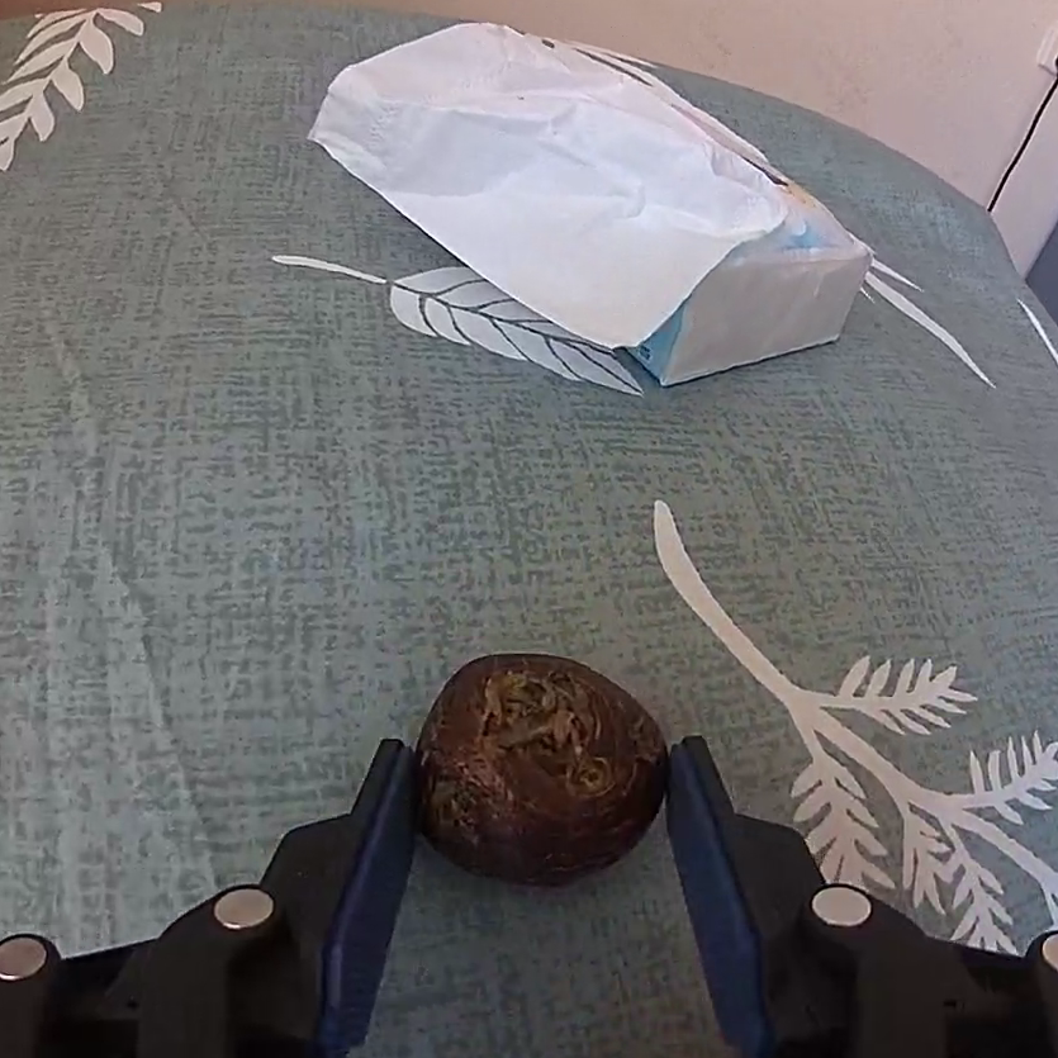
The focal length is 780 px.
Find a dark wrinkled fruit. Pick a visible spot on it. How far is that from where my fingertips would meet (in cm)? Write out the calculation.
Where the fingertips would meet: at (539, 764), depth ≈ 13.1 cm
Dark wrinkled fruit: at (539, 762), depth ≈ 11.1 cm
Forward = object depth − fingertip depth = 11.1 − 13.1 = -2.0 cm
Right of the fingertips ≈ 0.0 cm
Down from the fingertips ≈ -0.5 cm
Straight-line distance = √(forward² + right² + down²) = √((-2.0)² + 0.0² + (-0.5)²) = 2.1 cm
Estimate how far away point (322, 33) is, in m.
0.28
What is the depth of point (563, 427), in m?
0.19
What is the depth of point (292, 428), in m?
0.17
